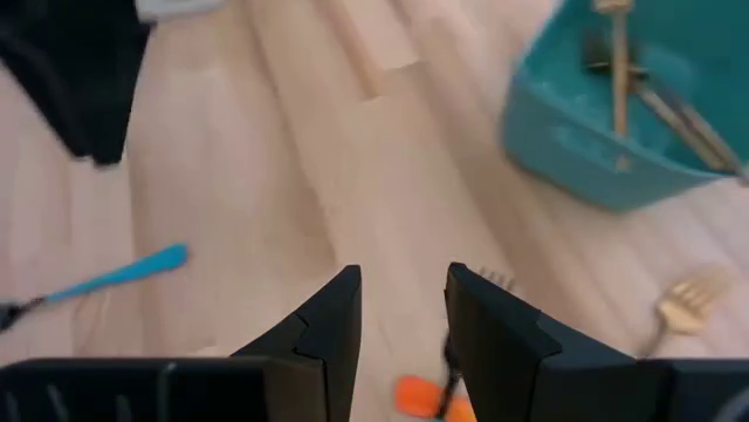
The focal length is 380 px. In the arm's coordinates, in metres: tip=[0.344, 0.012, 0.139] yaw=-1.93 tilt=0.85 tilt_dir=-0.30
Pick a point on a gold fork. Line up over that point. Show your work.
Gold fork: pixel (691, 301)
Spot straight below the gripper: (404, 352)
Offset right in the picture ≈ 0.188 m
Offset up in the picture ≈ 0.030 m
Picture right, in the arm's axes = (cos(yaw), sin(yaw)) = (cos(-1.93), sin(-1.93)) = (-0.352, -0.936)
Picture up, in the arm's axes = (-sin(yaw), cos(yaw)) = (0.936, -0.352)
Move = offset right × picture right + offset up × picture up = 0.188 × (-0.352, -0.936) + 0.030 × (0.936, -0.352) = (-0.038, -0.187) m
Goal = tip + move = (0.344, 0.012) + (-0.038, -0.187) = (0.306, -0.175) m
Length of the move = √((-0.038)² + (-0.187)²) = 0.191 m
Lined up to begin with (within 0.02 m)? 0.191 ≥ 0.02, so no
